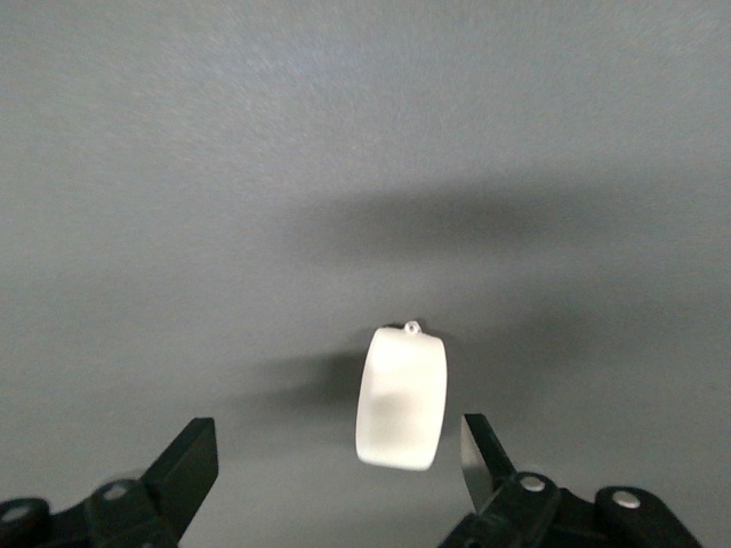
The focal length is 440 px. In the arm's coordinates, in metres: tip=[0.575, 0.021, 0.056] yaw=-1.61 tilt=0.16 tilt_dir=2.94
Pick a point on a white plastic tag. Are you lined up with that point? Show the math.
White plastic tag: at (399, 399)
Where the gripper would land: (351, 373)
Gap right in the picture ≈ 0.023 m
Gap up in the picture ≈ 0.002 m
Picture right, in the arm's axes = (cos(yaw), sin(yaw)) = (cos(-1.61), sin(-1.61)) = (-0.039, -0.999)
Picture up, in the arm's axes = (-sin(yaw), cos(yaw)) = (0.999, -0.039)
Move = gap right × picture right + gap up × picture up = 0.023 × (-0.039, -0.999) + 0.002 × (0.999, -0.039) = (0.001, -0.023) m
Goal = tip + move = (0.575, 0.021) + (0.001, -0.023) = (0.576, -0.002) m
Length of the move = √(0.001² + (-0.023)²) = 0.023 m
Lined up (within 0.02 m)? 0.023 ≥ 0.02, so no
